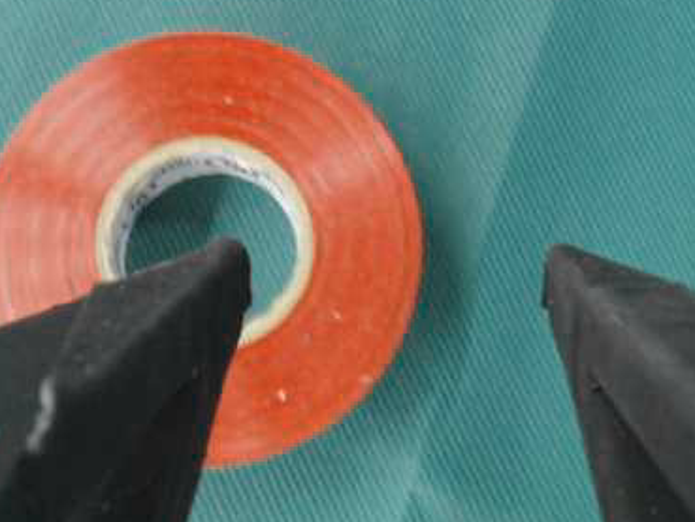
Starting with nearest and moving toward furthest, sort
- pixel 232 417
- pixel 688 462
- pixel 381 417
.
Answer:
1. pixel 688 462
2. pixel 232 417
3. pixel 381 417

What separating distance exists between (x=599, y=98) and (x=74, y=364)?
6.11 inches

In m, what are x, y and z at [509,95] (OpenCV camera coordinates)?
(0.031, -0.032, 0.235)

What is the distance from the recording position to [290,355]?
20.6 centimetres

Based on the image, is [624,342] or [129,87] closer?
[624,342]

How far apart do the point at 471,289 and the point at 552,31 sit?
5.4cm

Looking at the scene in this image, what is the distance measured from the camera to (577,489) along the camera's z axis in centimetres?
22.4

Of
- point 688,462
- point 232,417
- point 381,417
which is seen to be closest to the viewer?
point 688,462

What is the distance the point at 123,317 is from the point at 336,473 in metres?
0.112

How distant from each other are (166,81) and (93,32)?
2.9 centimetres

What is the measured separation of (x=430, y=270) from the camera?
22.9 cm

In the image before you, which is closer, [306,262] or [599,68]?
[306,262]

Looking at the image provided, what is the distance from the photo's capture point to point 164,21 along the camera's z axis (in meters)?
0.234

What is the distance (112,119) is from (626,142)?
0.097m

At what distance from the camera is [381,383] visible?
0.226 metres

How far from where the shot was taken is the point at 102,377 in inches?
3.97

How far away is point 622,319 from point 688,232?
12.0 cm

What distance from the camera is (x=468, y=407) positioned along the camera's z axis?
0.225 meters

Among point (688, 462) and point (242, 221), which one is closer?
point (688, 462)

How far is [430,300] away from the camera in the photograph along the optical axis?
22.8cm

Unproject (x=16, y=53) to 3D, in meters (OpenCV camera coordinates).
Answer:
(-0.061, -0.039, 0.231)

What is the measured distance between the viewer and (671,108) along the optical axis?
0.236 meters

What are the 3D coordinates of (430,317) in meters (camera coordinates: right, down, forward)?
(0.015, 0.011, 0.228)
